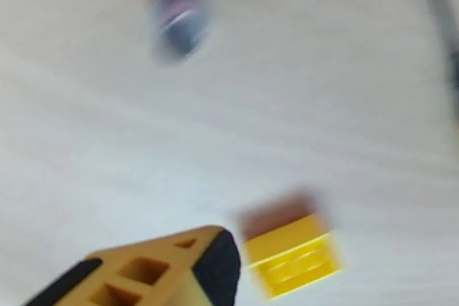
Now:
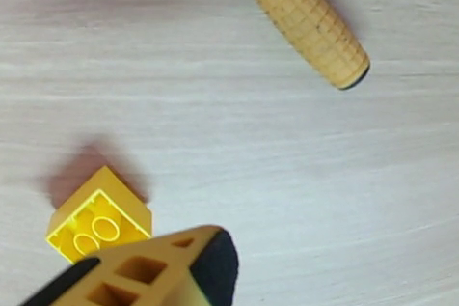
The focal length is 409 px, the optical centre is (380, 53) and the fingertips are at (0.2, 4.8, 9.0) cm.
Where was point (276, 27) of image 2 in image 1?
out of view
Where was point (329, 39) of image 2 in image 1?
out of view
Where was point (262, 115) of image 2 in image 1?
[429, 194]
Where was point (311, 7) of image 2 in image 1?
out of view
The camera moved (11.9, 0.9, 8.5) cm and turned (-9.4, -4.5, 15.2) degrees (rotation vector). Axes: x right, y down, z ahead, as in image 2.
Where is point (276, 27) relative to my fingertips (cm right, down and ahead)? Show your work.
In image 1: out of view, so can't triangulate
Depth ≈ 15.2 cm
Right of the camera = (x - centre x) · depth / focal length = (276 - 380) · 15.2 / 409 = -3.9 cm
Down from the camera = (y - centre y) · depth / focal length = (27 - 53) · 15.2 / 409 = -1.0 cm
Offset = (right, down, depth) - fingertips = (-3.9, -1.0, 15.2) - (0.2, 4.8, 9.0) = (-4.1, -5.8, 6.2) cm
Is that point where the fingertips would close? no
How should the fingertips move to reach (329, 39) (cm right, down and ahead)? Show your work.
In image 1: out of view, so can't triangulate
Depth ≈ 15.3 cm
Right of the camera = (x - centre x) · depth / focal length = (329 - 380) · 15.3 / 409 = -1.9 cm
Down from the camera = (y - centre y) · depth / focal length = (39 - 53) · 15.3 / 409 = -0.5 cm
Offset = (right, down, depth) - fingertips = (-1.9, -0.5, 15.3) - (0.2, 4.8, 9.0) = (-2.1, -5.3, 6.3) cm
Is that point where the fingertips would close? no
